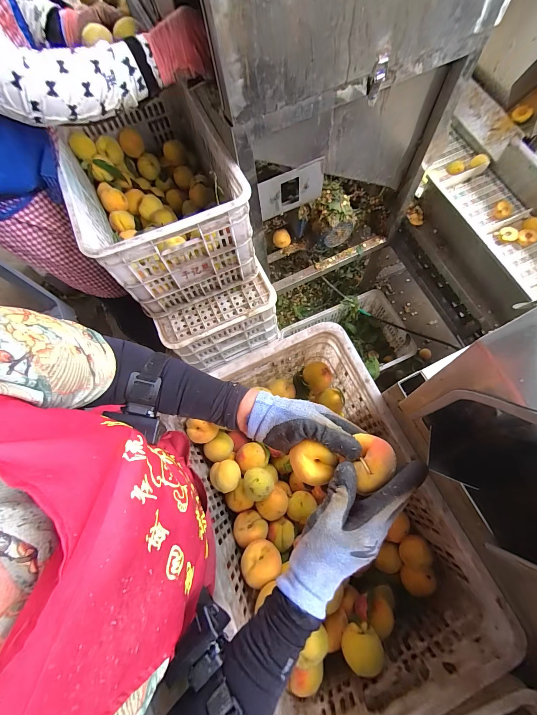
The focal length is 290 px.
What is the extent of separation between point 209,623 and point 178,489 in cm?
13.1

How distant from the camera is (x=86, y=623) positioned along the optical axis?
0.17 meters

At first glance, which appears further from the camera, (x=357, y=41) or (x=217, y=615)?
(x=357, y=41)

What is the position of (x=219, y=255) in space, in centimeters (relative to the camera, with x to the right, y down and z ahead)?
(-11.9, -25.1, 75.4)

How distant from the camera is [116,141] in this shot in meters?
0.87

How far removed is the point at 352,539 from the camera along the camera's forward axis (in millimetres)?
265

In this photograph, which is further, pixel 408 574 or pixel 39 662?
pixel 408 574

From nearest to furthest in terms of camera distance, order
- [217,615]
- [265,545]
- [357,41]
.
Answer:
[217,615] < [265,545] < [357,41]

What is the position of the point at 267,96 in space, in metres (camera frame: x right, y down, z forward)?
(0.002, -0.486, 0.577)

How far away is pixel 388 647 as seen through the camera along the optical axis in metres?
0.43

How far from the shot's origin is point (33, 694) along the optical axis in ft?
0.46

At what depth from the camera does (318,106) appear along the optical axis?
0.63 m

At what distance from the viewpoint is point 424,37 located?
0.60 metres

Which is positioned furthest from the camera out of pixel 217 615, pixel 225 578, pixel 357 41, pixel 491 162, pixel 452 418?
pixel 491 162

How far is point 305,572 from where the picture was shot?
0.27 meters

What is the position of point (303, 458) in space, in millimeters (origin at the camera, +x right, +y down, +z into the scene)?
(43, 120, 325)

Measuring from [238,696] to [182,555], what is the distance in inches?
5.12

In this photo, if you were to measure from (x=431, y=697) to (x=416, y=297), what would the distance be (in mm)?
1672

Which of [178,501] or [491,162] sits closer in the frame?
[178,501]

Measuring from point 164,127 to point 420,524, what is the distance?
48.62 inches

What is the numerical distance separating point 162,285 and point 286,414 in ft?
1.88

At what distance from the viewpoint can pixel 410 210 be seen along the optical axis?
1.18 m

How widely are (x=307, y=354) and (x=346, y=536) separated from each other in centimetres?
36.7
